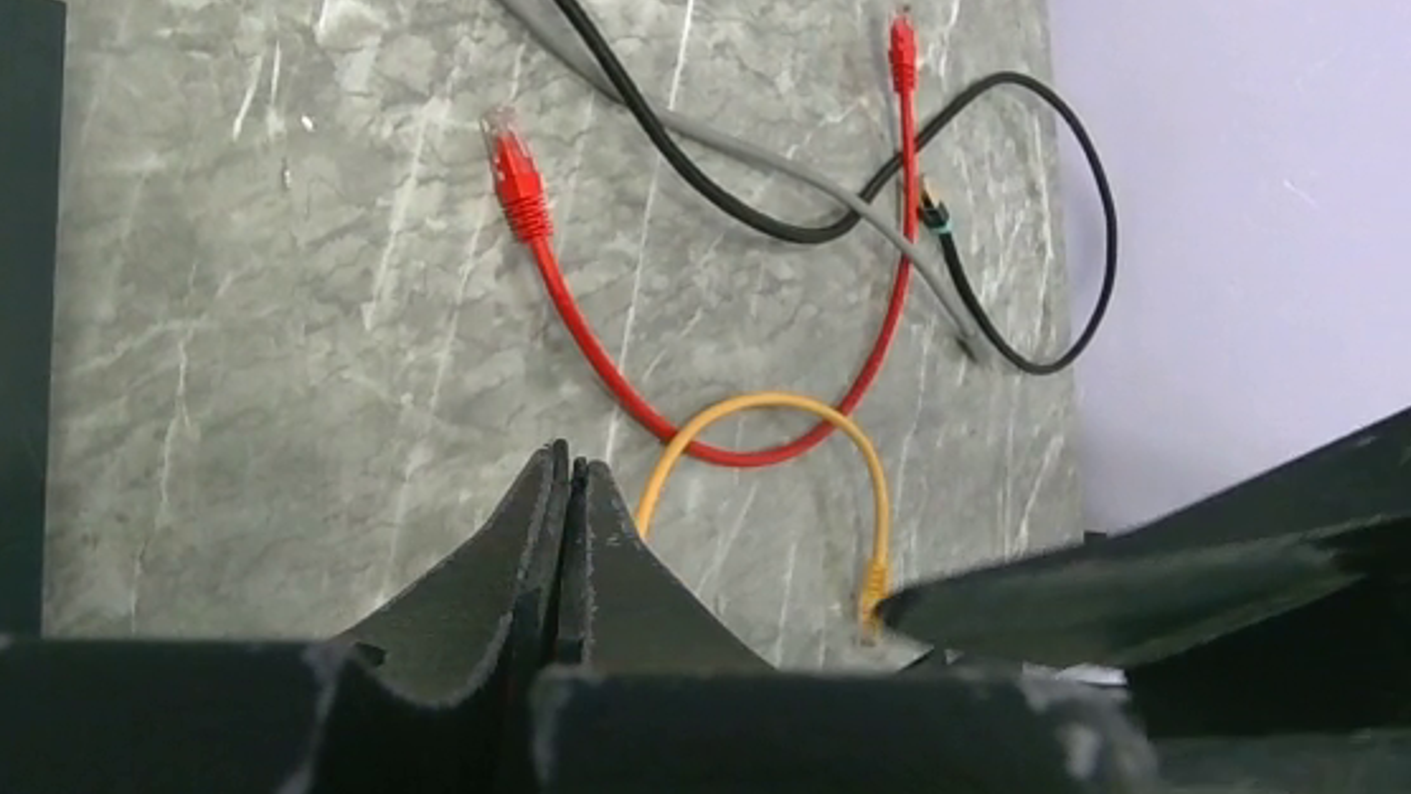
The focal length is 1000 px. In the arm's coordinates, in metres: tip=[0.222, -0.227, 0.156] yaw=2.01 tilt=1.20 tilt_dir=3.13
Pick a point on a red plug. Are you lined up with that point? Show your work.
Red plug: pixel (521, 188)
Spot straight below the gripper: (163, 471)
Error right in the picture ~ 0.102 m
Error up in the picture ~ 0.092 m
Picture right, in the arm's axes = (cos(yaw), sin(yaw)) = (cos(2.01), sin(2.01)) = (-0.425, 0.905)
Picture up, in the arm's axes = (-sin(yaw), cos(yaw)) = (-0.905, -0.425)
Move = error right * picture right + error up * picture up = 0.102 * (-0.425, 0.905) + 0.092 * (-0.905, -0.425) = (-0.127, 0.053) m
Target = tip + move = (0.222, -0.227) + (-0.127, 0.053) = (0.095, -0.174) m
Length of the move = sqrt((-0.127)**2 + 0.053**2) = 0.138 m
Lined up (within 0.02 m)? 0.138 >= 0.02, so no
